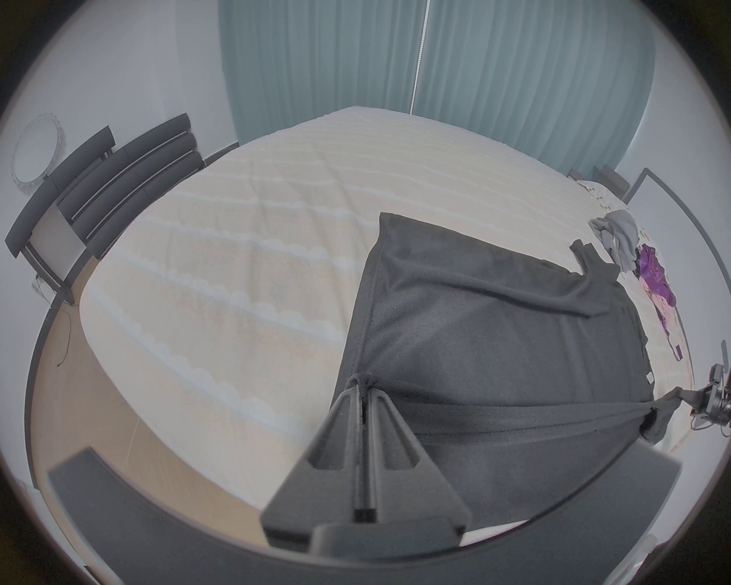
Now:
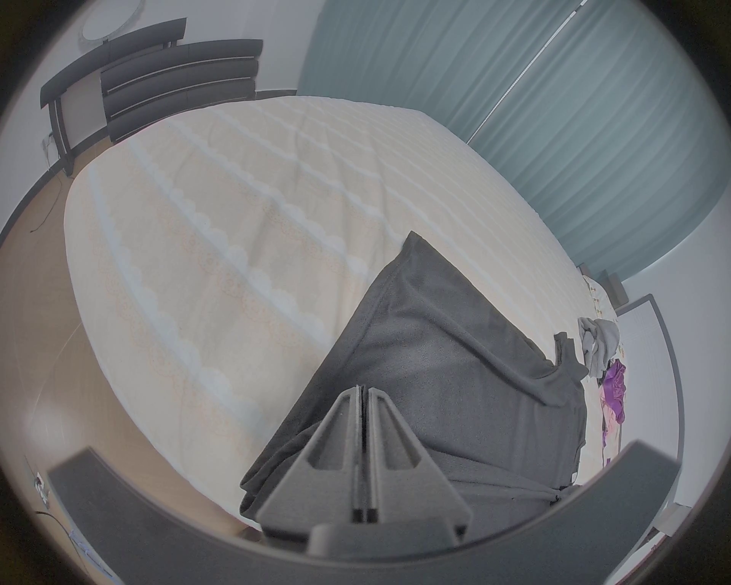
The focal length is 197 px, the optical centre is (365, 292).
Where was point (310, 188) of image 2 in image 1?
[279, 218]
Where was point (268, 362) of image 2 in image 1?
[295, 374]
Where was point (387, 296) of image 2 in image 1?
[380, 277]
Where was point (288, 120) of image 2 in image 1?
[239, 172]
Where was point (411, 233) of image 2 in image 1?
[382, 214]
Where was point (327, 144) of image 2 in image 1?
[280, 175]
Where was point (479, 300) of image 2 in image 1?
[473, 244]
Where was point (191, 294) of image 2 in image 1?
[213, 344]
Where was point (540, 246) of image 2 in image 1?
[519, 172]
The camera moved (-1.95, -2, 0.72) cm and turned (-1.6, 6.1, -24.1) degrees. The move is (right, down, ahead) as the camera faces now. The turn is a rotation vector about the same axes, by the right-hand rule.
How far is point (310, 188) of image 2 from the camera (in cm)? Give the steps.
Match in image 1: (279, 218)
Lens distortion: too large to triangulate
Estimated depth ≈ 21.3 cm
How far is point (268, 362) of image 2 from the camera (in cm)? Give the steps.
Match in image 1: (295, 374)
Lens distortion: too large to triangulate
Estimated depth ≈ 12.6 cm
